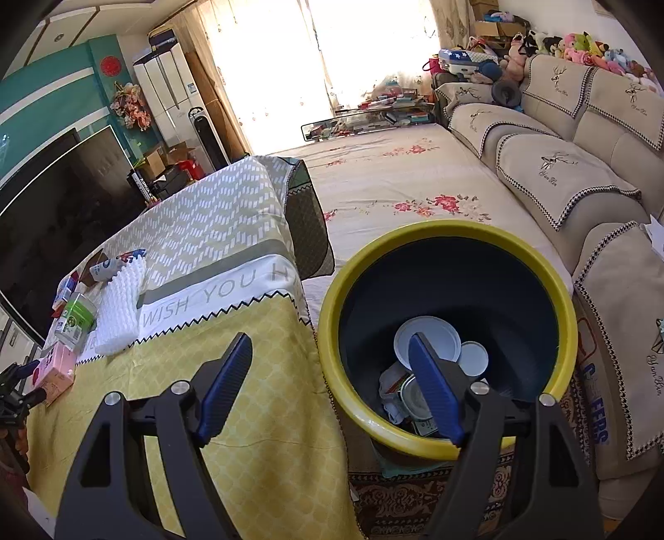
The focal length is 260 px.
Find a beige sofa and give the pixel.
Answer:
(560, 175)

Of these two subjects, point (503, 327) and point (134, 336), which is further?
point (503, 327)

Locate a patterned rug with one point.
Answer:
[415,499]

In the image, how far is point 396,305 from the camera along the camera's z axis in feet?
0.98

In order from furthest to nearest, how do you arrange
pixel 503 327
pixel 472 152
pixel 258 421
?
pixel 472 152, pixel 503 327, pixel 258 421

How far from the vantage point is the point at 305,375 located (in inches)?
6.44

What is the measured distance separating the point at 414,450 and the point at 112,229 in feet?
7.05

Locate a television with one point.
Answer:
(62, 199)

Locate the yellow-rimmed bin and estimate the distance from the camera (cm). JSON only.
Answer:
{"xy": [448, 226], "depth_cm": 25.4}

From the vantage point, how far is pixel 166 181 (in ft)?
5.63

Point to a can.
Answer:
(409, 394)

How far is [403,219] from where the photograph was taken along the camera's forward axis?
104.8 centimetres

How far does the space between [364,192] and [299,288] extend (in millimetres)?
1152

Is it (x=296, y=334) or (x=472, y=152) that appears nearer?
(x=296, y=334)

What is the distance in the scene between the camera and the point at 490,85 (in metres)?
1.25

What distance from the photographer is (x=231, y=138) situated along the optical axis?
7.728 ft

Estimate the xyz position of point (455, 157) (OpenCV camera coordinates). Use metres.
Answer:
(0.800, -0.725, 1.361)

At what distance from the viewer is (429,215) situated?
1023 millimetres

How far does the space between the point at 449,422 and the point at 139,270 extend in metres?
0.33

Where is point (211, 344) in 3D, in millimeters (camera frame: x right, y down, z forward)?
(-89, 56, 173)

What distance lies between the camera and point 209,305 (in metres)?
0.20

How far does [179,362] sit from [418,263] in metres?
0.26
